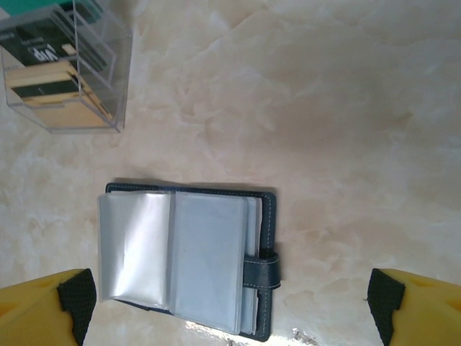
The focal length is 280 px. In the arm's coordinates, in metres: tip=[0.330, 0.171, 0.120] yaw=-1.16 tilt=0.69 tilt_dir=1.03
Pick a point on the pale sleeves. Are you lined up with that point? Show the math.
Pale sleeves: at (181, 260)
Spot straight below the gripper: (301, 242)
Error right in the picture ≈ -0.089 m
Error up in the picture ≈ -0.017 m
Picture right, in the arm's axes = (cos(yaw), sin(yaw)) = (cos(-1.16), sin(-1.16)) = (0.399, -0.917)
Picture up, in the arm's axes = (-sin(yaw), cos(yaw)) = (0.917, 0.399)
Move = error right × picture right + error up × picture up = -0.089 × (0.399, -0.917) + (-0.017) × (0.917, 0.399) = (-0.051, 0.075) m
New position = tip + move = (0.330, 0.171) + (-0.051, 0.075) = (0.279, 0.246) m
Length of the move = √((-0.051)² + 0.075²) = 0.091 m
Lined up (within 0.02 m)? 0.091 ≥ 0.02, so no
